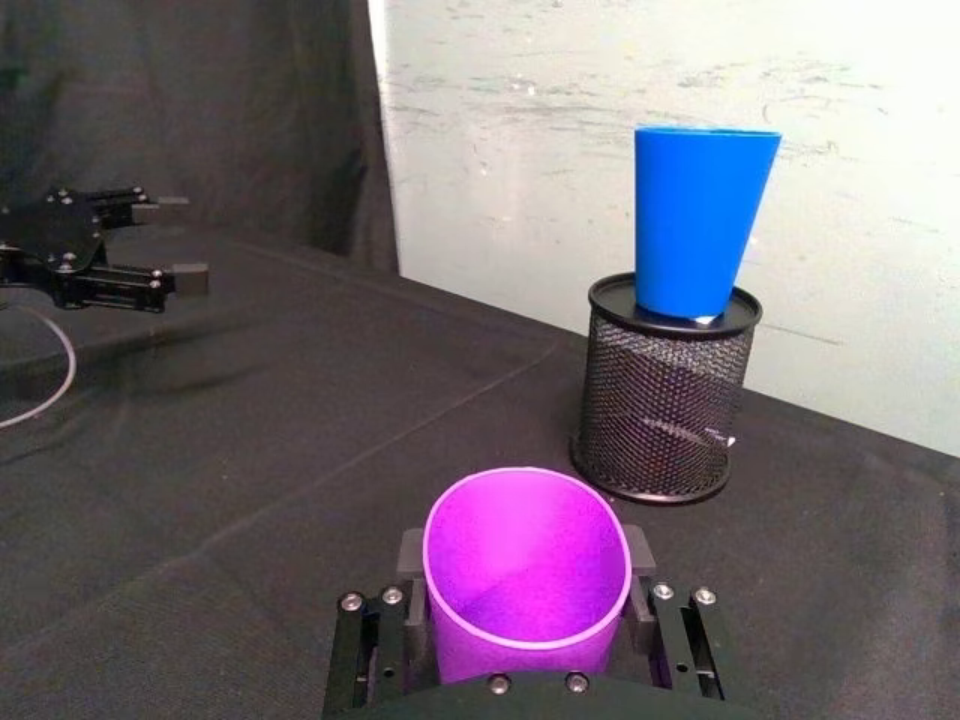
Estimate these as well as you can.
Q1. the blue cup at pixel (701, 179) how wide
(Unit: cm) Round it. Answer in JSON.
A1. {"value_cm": 5}

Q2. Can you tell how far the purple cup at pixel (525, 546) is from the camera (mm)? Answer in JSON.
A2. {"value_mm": 171}

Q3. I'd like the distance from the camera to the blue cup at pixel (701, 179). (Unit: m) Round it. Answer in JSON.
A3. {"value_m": 0.25}

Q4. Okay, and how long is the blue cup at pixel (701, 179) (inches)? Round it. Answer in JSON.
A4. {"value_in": 3}

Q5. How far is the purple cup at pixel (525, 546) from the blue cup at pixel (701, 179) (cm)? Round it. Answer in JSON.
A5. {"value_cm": 17}

